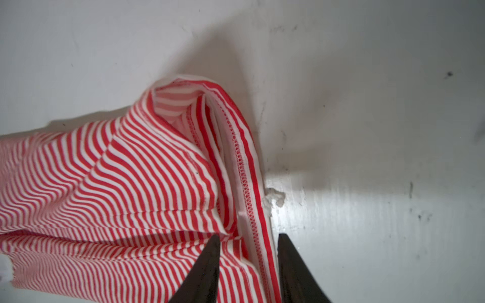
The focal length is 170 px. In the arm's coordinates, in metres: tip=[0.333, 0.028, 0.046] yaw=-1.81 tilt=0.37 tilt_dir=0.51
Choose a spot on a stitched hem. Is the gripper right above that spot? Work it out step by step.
Stitched hem: pixel (252, 199)
Spot straight below the gripper: (257, 208)
Offset right in the picture ~ -0.005 m
Offset up in the picture ~ 0.007 m
Picture right, in the arm's axes = (cos(yaw), sin(yaw)) = (cos(-1.81), sin(-1.81)) = (-0.237, -0.972)
Picture up, in the arm's axes = (-sin(yaw), cos(yaw)) = (0.972, -0.237)
Move = offset right * picture right + offset up * picture up = -0.005 * (-0.237, -0.972) + 0.007 * (0.972, -0.237) = (0.008, 0.003) m
Target = tip + move = (0.333, 0.028) + (0.008, 0.003) = (0.341, 0.031) m
Distance to move = sqrt(0.008**2 + 0.003**2) = 0.009 m
Lined up (within 0.02 m)? 0.009 < 0.02, so yes
